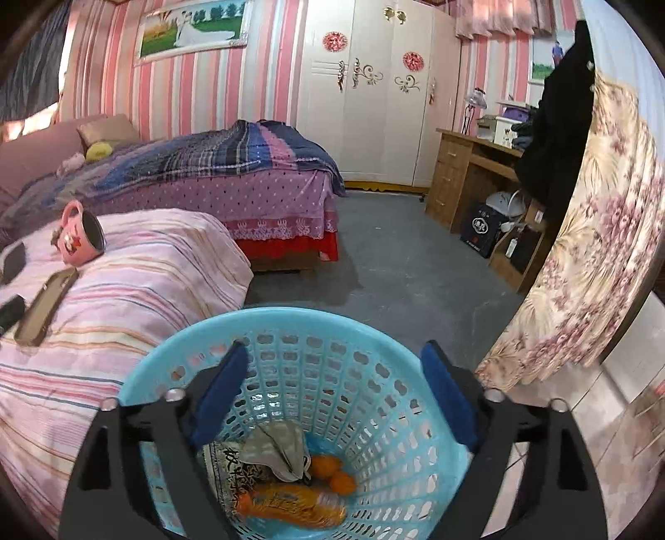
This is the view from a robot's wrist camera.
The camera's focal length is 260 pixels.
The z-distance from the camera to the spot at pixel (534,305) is four hundred sixty-six millimetres.
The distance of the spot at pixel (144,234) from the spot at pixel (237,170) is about five hundred thirty-four millimetres.
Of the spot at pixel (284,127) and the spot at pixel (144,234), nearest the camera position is the spot at pixel (144,234).
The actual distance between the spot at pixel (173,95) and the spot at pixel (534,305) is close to three thousand two hundred eight millimetres.
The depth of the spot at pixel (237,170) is seven hundred sixty-nine millimetres.
